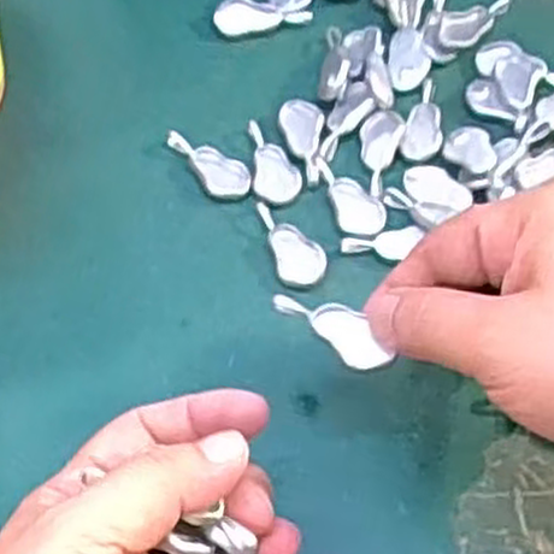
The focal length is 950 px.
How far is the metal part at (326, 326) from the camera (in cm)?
30.3
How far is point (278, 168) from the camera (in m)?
0.384
